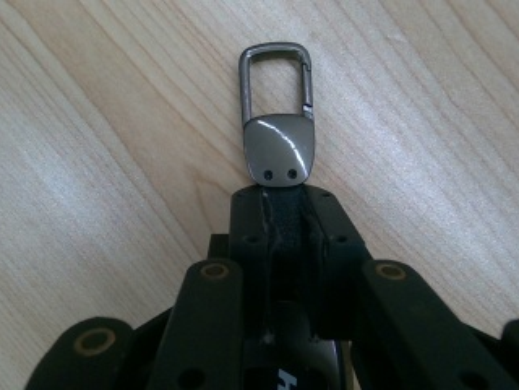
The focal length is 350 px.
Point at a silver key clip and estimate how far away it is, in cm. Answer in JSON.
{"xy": [278, 134], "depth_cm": 8.5}
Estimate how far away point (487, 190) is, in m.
0.108
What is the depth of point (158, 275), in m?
0.114
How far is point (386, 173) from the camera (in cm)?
10.9
